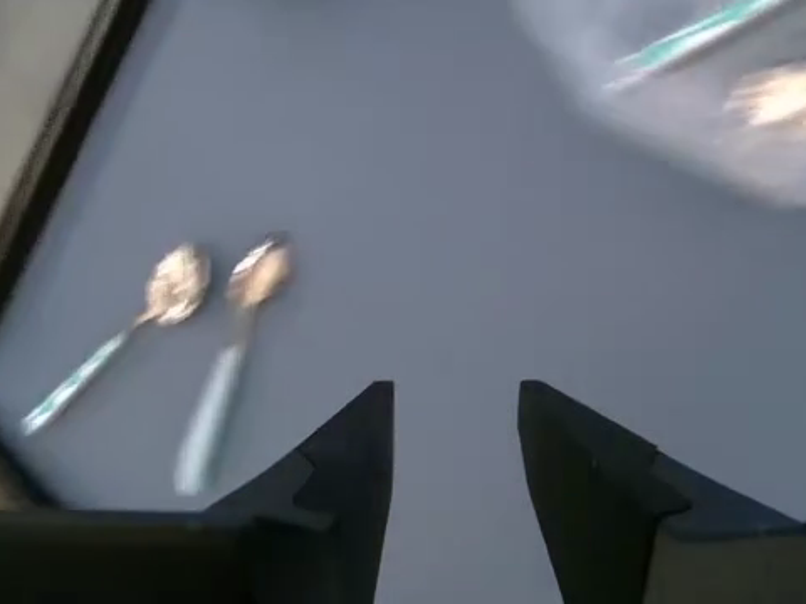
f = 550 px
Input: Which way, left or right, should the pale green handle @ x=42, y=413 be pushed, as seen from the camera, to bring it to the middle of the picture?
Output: right
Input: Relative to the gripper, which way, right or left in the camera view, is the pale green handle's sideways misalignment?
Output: left
